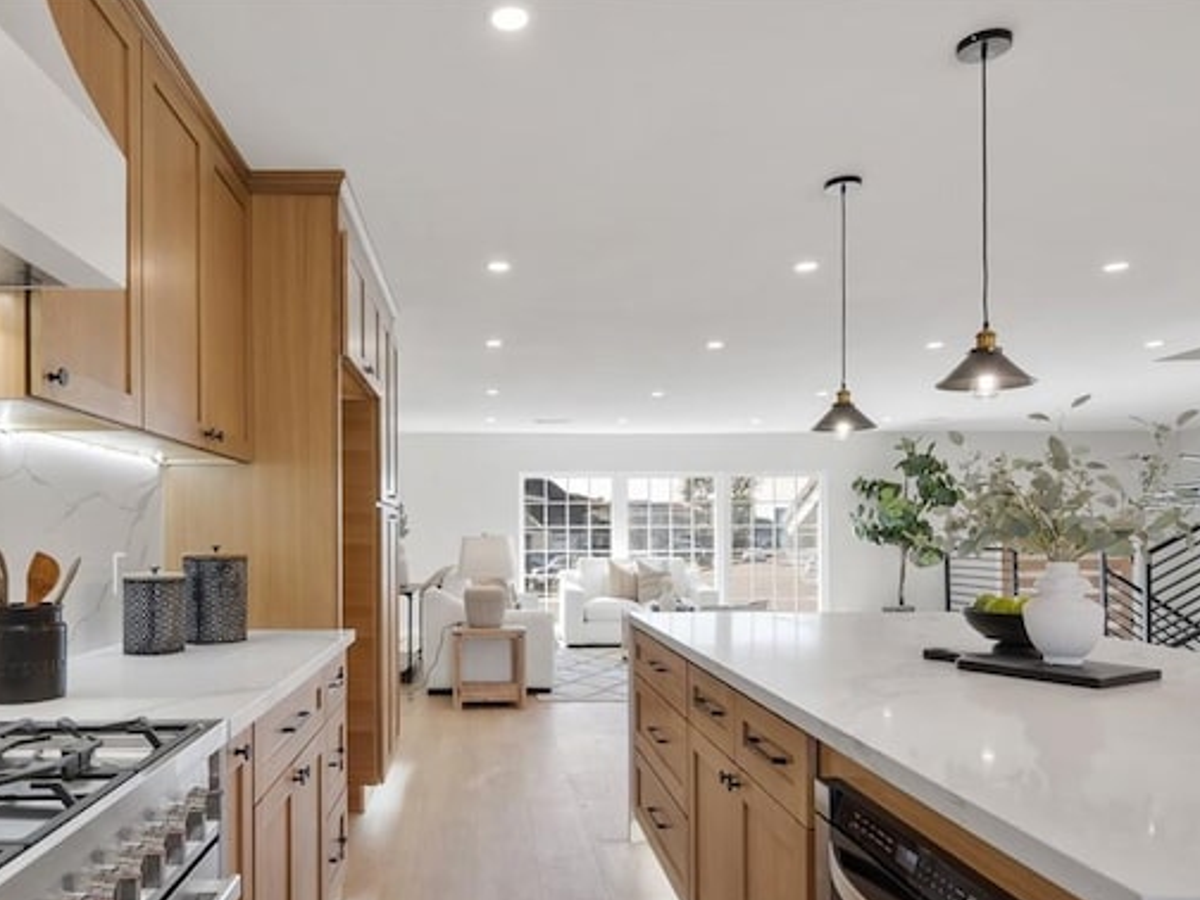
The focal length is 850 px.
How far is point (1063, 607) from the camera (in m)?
1.76
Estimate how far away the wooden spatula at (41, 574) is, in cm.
177.1
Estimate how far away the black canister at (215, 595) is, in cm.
243.2
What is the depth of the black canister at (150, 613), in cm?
223.6
